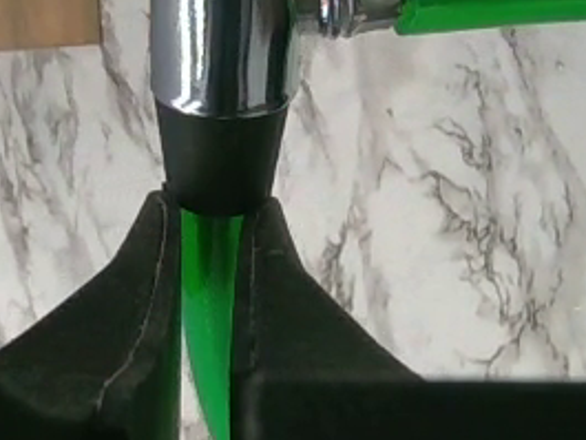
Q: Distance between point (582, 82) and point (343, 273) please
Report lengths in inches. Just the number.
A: 6.7
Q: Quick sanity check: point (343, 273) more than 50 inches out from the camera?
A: no
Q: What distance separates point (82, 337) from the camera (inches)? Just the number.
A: 3.4
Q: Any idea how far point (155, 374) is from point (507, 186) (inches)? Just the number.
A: 13.7
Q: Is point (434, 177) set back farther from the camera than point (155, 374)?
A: yes
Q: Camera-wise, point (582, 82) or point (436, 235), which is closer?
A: point (582, 82)
